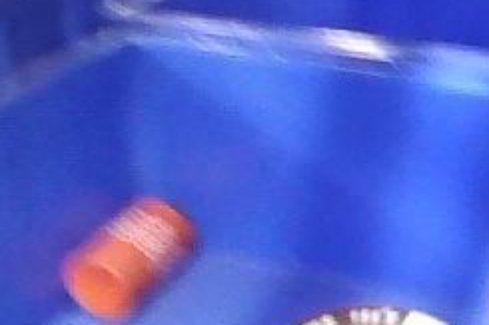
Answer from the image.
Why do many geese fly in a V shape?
Flying in a V helps geese save energy by using the lift from the bird in front.
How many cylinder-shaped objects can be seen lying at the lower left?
Just one
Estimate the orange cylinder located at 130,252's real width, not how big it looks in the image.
0.052 metres
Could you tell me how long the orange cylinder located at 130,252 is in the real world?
0.094 metres
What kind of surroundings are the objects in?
Inside a blue bin
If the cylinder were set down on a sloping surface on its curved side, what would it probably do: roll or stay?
Roll
